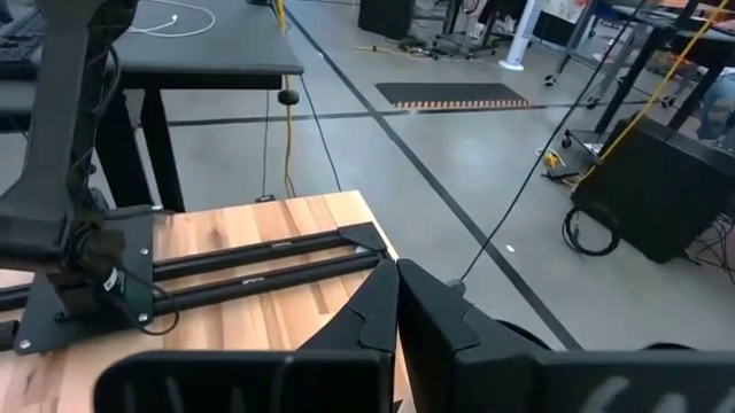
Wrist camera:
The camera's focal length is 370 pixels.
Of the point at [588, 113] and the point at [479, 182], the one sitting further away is the point at [588, 113].
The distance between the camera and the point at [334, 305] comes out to 1.6 feet.
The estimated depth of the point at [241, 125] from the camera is 8.0 feet.
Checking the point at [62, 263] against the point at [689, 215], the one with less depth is the point at [62, 263].
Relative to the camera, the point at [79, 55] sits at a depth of 1.1 feet.
